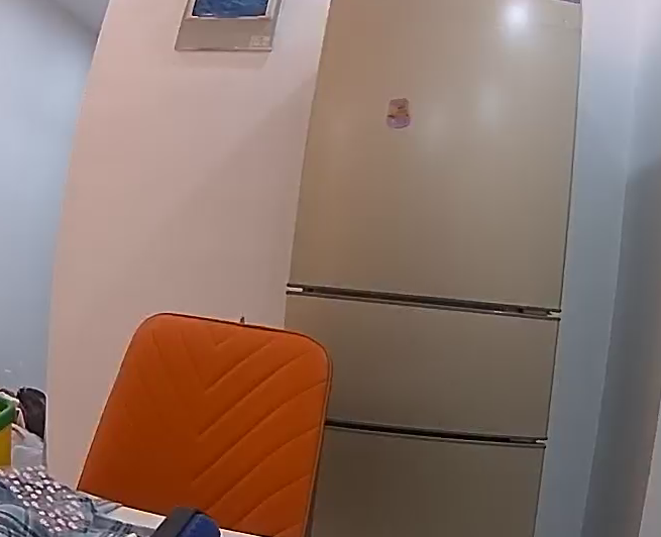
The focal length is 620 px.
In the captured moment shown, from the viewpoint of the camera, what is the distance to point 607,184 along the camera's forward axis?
5.236ft

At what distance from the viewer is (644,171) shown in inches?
56.12

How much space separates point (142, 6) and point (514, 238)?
149.9cm

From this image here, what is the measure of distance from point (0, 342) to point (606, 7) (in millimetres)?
3251

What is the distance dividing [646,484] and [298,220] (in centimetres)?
90.1

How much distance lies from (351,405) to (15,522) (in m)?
0.795

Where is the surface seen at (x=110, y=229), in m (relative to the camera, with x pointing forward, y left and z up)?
(1.849, 0.691, 0.130)

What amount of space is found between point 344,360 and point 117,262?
98.3cm

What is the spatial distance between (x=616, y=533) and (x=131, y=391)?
3.704 feet

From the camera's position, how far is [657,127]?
1.345m

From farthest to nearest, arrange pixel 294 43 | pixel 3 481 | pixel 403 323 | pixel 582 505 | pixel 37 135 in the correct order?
pixel 37 135 → pixel 294 43 → pixel 582 505 → pixel 403 323 → pixel 3 481

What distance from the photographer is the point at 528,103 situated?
1.137 meters

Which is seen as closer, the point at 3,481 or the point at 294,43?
the point at 3,481

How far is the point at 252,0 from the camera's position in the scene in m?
1.808

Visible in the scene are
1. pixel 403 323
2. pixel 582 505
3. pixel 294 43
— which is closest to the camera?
pixel 403 323

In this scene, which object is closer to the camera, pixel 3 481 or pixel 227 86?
pixel 3 481

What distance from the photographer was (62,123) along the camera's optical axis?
3.363 meters

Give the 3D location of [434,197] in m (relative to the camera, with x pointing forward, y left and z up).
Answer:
(1.154, -0.193, 0.135)

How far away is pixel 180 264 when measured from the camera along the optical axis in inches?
70.71

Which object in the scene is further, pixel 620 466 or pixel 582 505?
pixel 582 505

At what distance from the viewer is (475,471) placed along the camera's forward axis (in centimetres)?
110.7

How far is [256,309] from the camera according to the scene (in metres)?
1.743

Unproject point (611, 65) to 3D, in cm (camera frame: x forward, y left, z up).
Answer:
(161.0, -78.4, 61.6)
